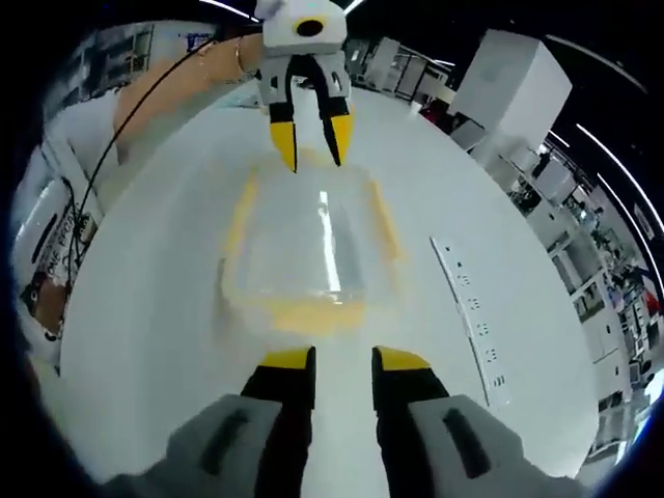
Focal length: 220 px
point (194, 150) z distance from camera: 34.5 cm
point (471, 89) z distance from camera: 202.2 cm
point (182, 254) z distance from camera: 21.0 cm
point (471, 393) z distance from camera: 19.2 cm
